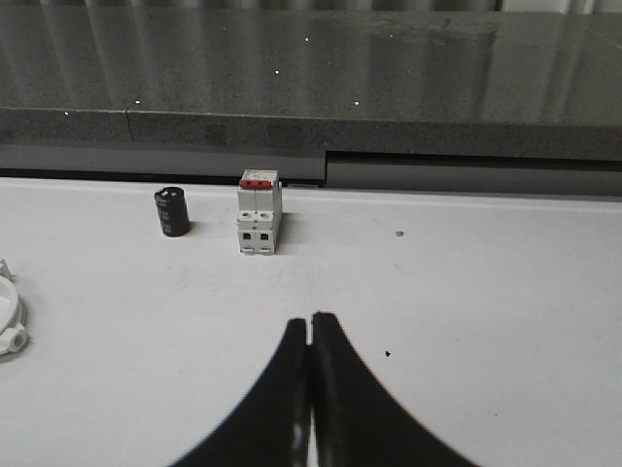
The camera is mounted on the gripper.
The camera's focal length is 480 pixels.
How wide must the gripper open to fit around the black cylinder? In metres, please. Approximately 0.027 m
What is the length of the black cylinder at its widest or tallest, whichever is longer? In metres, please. Approximately 0.052 m
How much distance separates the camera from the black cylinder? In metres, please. Approximately 0.493 m
